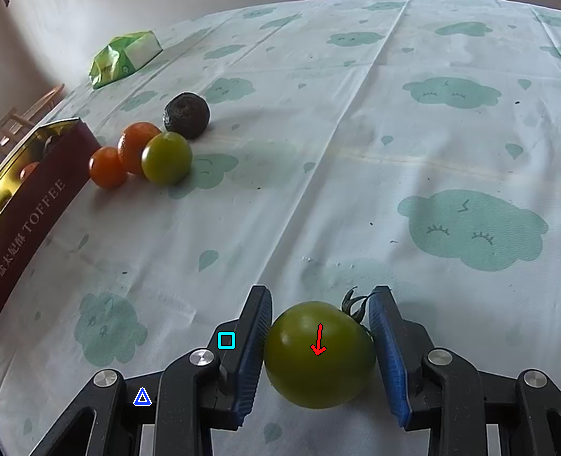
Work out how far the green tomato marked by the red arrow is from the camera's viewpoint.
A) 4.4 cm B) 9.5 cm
B

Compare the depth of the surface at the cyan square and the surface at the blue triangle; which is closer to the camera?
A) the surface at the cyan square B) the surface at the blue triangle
B

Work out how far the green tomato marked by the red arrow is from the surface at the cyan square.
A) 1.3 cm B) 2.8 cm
B

